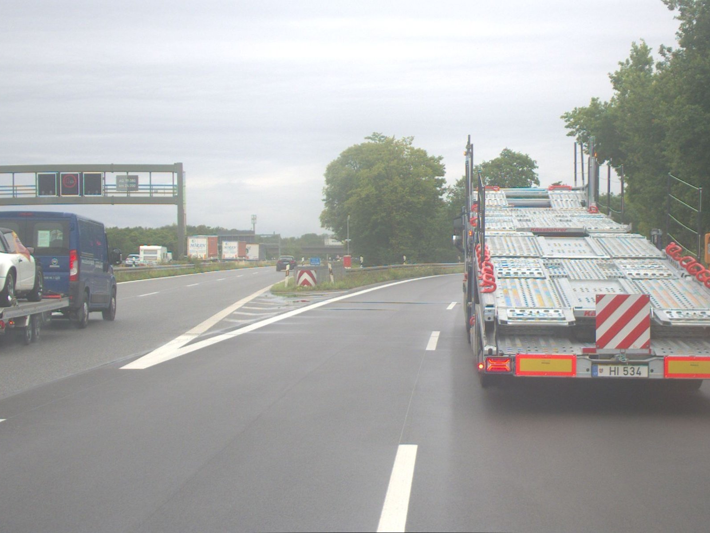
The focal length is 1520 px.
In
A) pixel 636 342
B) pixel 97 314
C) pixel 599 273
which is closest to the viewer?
pixel 636 342

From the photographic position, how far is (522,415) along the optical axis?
43.9 ft

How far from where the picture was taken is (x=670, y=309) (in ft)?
43.1

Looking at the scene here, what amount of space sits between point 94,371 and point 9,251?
16.1 feet

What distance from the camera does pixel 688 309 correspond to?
13.9 meters

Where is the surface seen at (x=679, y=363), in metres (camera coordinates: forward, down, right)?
(13.67, 0.87, 2.92)

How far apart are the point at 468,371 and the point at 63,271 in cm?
1558

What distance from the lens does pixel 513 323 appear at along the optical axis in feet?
46.2

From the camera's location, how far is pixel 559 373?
43.8 feet

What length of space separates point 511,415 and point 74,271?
15739 millimetres

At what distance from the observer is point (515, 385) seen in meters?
13.4

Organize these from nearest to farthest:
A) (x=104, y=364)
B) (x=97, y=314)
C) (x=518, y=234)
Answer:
(x=104, y=364) → (x=518, y=234) → (x=97, y=314)

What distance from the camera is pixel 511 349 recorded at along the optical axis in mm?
13381

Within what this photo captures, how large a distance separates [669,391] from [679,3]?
46.2 meters

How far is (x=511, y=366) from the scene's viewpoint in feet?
44.6

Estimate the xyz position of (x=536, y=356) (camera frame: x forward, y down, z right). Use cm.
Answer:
(1353, 80, 162)

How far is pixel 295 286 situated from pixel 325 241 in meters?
11.6

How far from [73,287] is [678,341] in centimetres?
1665

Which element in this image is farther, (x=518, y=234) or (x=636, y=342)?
(x=518, y=234)

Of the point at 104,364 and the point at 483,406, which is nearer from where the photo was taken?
the point at 483,406

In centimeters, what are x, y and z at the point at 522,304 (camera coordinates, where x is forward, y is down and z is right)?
(1489, 37, 164)

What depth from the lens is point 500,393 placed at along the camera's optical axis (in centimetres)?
1344
